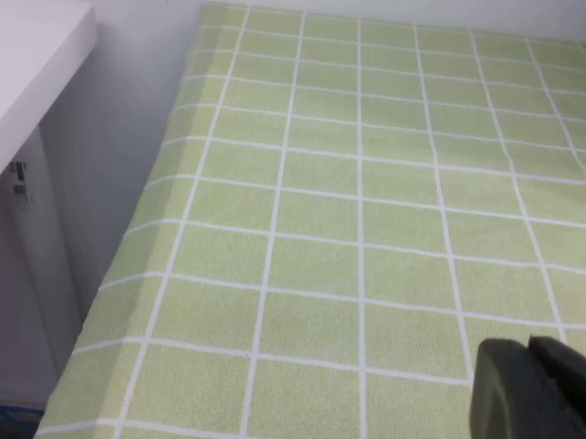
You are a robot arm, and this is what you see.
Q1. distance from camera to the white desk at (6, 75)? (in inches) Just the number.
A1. 17

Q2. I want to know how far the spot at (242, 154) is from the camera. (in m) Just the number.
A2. 0.37

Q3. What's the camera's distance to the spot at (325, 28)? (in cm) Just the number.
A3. 51

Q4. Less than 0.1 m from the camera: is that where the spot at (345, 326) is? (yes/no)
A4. no

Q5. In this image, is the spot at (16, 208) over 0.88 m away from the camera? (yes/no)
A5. no

